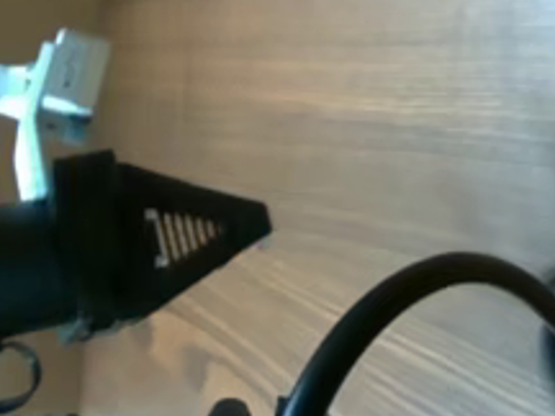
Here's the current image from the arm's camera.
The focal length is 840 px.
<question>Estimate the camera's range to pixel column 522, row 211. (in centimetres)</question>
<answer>44.9 centimetres</answer>
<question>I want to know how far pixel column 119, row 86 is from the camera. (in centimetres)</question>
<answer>95.2 centimetres</answer>
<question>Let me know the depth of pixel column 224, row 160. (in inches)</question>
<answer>29.0 inches</answer>
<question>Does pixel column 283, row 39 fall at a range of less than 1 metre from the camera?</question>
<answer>yes</answer>
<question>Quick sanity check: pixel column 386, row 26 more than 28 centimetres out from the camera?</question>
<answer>yes</answer>
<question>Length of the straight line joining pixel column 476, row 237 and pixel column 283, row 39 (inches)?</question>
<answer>9.9 inches</answer>
